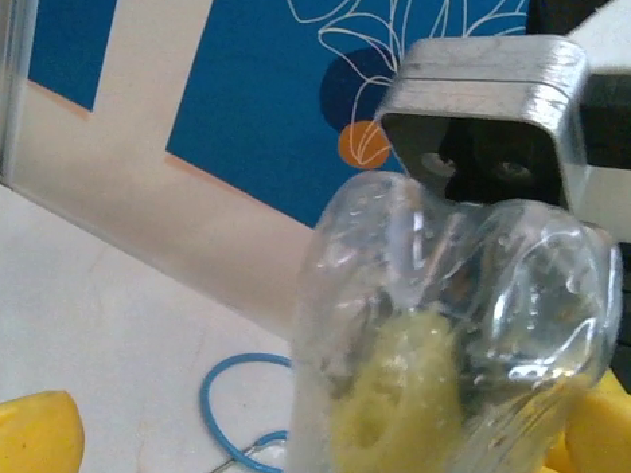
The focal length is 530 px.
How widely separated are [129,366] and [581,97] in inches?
21.81

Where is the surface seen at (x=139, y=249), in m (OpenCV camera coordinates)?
(-0.257, 0.018, 0.773)

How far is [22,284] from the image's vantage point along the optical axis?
1.941ft

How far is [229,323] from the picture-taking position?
0.675 meters

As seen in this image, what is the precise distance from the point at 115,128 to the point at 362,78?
337mm

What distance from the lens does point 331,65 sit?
1.937ft

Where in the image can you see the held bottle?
(451,343)

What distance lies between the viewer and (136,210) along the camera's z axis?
2.443 ft

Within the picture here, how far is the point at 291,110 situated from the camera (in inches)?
24.65

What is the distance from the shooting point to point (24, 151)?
74.4cm

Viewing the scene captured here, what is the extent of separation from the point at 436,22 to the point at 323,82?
0.455 ft

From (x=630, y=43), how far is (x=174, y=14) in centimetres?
59.3

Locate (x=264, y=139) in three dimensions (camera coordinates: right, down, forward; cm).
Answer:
(-6.3, -12.0, 65.0)

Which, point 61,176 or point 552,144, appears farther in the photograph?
point 61,176

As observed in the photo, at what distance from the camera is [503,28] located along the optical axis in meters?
0.532

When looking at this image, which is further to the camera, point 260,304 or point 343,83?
point 260,304

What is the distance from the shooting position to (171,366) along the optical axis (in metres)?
0.589

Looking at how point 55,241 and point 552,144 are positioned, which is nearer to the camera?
point 552,144
